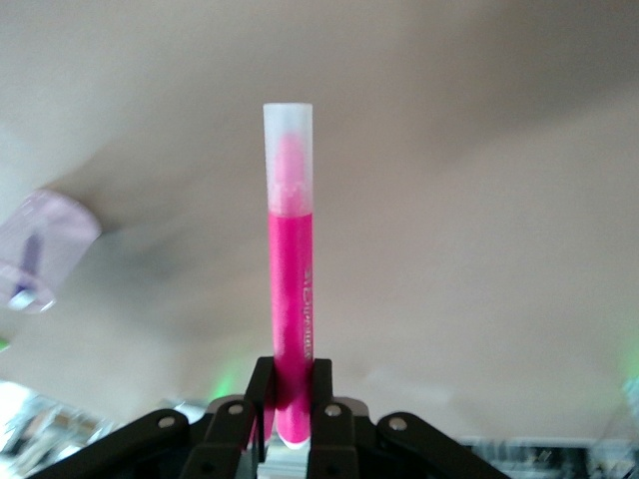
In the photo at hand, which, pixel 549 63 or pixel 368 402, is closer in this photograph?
pixel 549 63

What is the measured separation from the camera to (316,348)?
57.1 cm

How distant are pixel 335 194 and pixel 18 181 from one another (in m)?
0.35

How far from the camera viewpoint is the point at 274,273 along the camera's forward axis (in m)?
0.14

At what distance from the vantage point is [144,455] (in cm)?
9.8

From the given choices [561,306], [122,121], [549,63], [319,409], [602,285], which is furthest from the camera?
[561,306]

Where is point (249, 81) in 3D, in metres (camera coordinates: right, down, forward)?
(-0.052, -0.113, 0.273)

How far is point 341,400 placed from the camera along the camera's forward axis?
13.1 cm

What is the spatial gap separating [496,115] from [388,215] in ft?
0.40

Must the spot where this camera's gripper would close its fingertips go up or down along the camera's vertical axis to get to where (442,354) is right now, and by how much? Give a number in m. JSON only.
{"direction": "down", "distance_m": 0.092}

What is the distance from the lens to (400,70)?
0.25m

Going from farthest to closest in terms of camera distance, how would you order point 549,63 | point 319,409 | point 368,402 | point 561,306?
point 368,402 → point 561,306 → point 549,63 → point 319,409

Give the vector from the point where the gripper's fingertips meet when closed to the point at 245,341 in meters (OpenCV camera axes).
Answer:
(-0.110, 0.098, 0.441)

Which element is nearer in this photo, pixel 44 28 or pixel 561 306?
pixel 44 28

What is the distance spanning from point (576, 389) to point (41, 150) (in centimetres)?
69.3

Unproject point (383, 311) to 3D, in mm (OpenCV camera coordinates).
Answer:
(74, 85, 463)

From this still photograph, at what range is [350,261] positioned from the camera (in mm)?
403

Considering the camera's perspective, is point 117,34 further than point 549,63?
Yes

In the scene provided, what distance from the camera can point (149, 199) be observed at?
1.282 feet

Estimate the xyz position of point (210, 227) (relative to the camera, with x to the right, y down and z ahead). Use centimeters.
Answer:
(-11.7, -1.5, 40.5)

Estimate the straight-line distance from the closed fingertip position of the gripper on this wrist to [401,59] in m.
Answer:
0.20

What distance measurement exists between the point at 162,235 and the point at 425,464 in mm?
401

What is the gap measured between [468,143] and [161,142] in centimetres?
25.1

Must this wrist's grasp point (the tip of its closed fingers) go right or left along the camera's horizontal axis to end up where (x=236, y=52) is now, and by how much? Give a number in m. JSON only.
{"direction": "left", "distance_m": 0.047}

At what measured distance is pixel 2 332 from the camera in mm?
816

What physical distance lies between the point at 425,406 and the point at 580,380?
0.25 m

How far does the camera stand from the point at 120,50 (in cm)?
27.4
